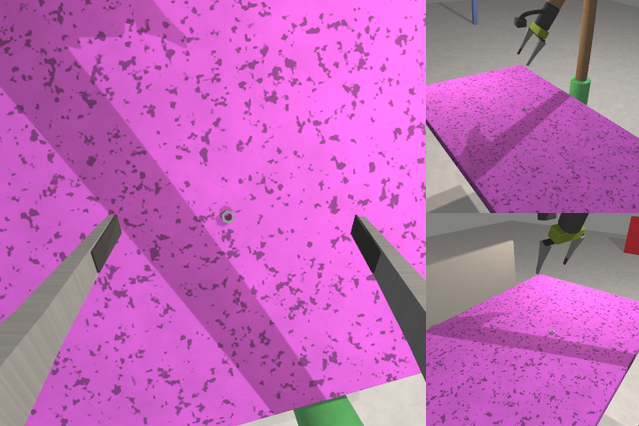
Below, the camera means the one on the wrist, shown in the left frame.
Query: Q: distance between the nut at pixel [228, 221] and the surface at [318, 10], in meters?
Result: 0.240 m.
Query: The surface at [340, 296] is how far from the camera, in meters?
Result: 0.324 m.
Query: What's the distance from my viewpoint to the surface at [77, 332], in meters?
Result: 0.337 m.
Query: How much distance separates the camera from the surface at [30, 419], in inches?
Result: 13.6 in.
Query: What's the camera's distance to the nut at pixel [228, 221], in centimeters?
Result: 31.5 cm.
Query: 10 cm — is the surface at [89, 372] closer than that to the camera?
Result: No.
